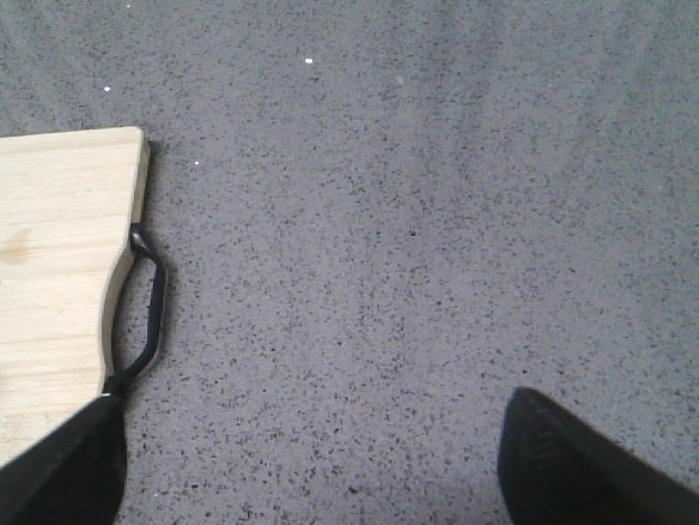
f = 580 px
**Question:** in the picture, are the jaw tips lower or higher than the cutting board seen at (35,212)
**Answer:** In the picture, the jaw tips appear lower than the cutting board seen at (35,212).

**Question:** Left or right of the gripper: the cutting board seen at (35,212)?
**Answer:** Left, as far as I can tell.

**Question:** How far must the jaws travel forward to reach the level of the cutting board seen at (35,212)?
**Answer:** About 24.7 cm, forward only.

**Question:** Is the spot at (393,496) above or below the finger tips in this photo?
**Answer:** The spot at (393,496) appears below the finger tips in the photo.

